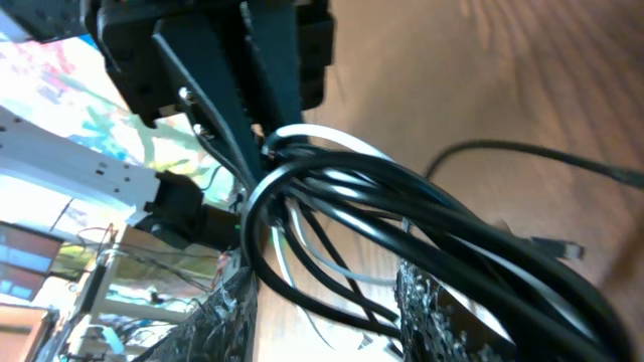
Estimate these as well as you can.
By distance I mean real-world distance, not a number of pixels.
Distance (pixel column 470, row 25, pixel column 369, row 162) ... 0.333 m
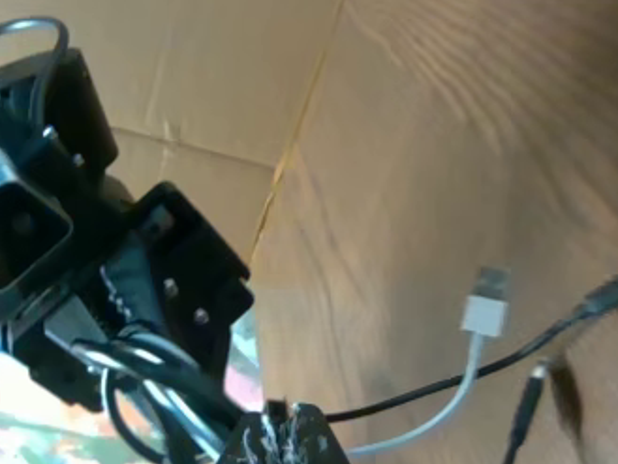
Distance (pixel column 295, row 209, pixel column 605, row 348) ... 0.569 m
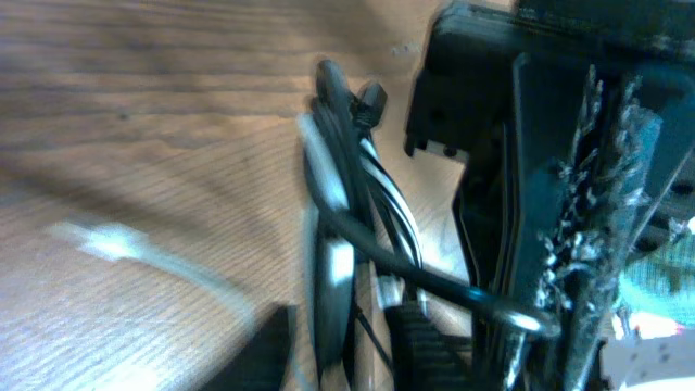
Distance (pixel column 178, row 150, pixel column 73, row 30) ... 0.075 m
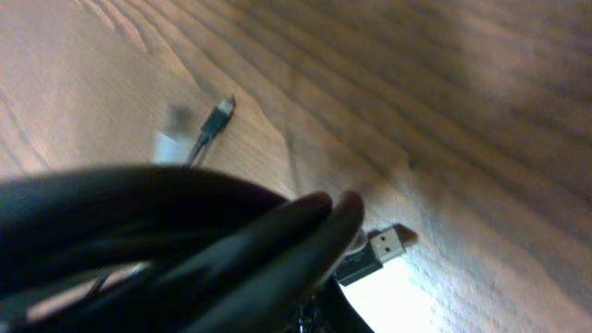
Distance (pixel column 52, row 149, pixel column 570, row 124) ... 0.448 m
